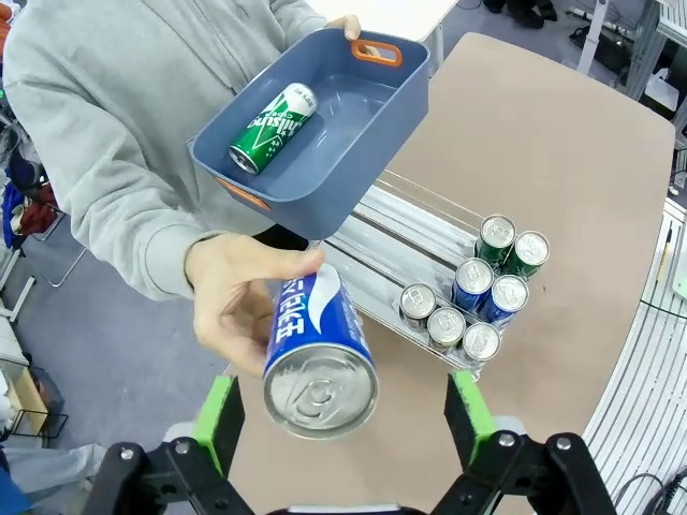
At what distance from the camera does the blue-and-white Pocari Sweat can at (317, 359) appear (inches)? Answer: 7.3 inches
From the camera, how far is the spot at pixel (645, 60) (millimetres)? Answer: 1158 millimetres
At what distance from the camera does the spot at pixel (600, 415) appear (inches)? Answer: 24.5 inches
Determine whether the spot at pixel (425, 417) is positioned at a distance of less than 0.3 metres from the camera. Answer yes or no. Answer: no
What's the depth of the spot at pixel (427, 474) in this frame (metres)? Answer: 0.548 metres
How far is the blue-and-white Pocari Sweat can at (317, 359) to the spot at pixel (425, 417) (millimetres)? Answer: 470 millimetres
